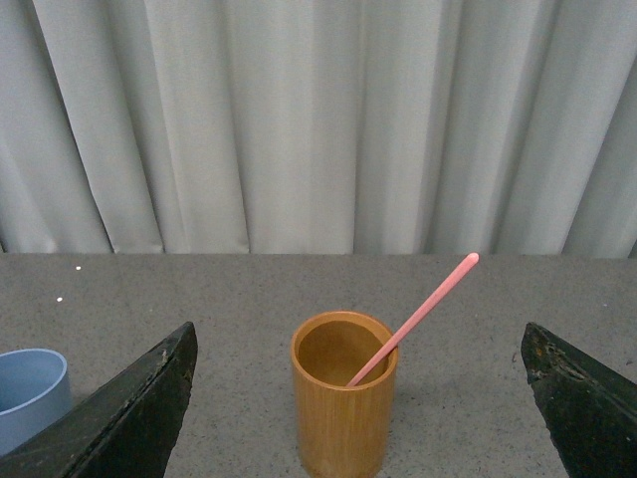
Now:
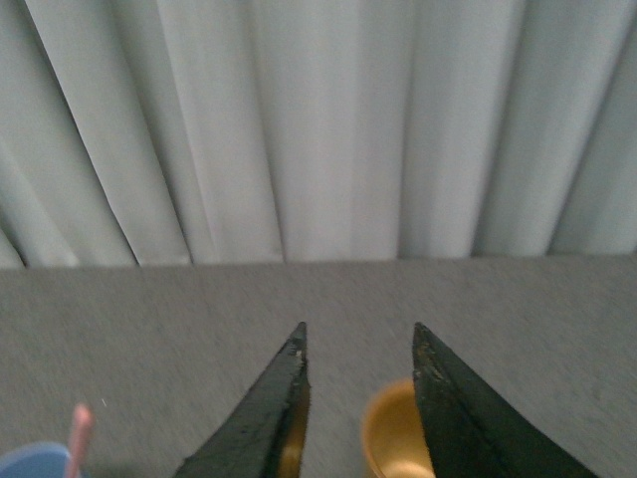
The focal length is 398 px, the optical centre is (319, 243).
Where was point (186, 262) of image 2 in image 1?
[159, 251]
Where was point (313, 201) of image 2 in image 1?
[276, 196]
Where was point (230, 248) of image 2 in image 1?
[200, 238]
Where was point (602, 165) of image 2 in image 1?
[529, 175]
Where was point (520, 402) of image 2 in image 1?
[447, 364]
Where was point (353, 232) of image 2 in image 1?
[312, 226]
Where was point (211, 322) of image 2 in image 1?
[177, 298]
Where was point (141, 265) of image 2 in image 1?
[116, 253]
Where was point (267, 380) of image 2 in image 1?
on the gripper
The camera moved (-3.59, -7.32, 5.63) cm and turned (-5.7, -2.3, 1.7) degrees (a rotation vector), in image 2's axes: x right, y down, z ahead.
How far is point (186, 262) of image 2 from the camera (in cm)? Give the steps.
In image 1: (159, 251)
Lens distortion: small
Corrected for the turn = (159, 251) rotated by (5.7, 2.3, -1.7) degrees = (177, 216)
Disparity in y = 216 − 262 = -46 px
Pixels from centre = 216 − 243 = -27 px
Depth = (focal length × move down − pixels from centre × move ahead) / disparity = (398 × (-7.32) − (-27) × 5.63) / (-46) = (-2913.36 − (-152.01)) / (-46) = -2761.35 / (-46) = 60.0 cm
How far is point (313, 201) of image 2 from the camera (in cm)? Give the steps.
In image 1: (276, 196)
Lens distortion: small
Corrected for the turn = (276, 196) rotated by (5.7, 2.3, -1.7) degrees = (290, 157)
Disparity in y = 157 − 201 = -44 px
Pixels from centre = 157 − 243 = -86 px
Depth = (focal length × move down − pixels from centre × move ahead) / disparity = (398 × (-7.32) − (-86) × 5.63) / (-44) = (-2913.36 − (-484.18)) / (-44) = -2429.18 / (-44) = 55.2 cm
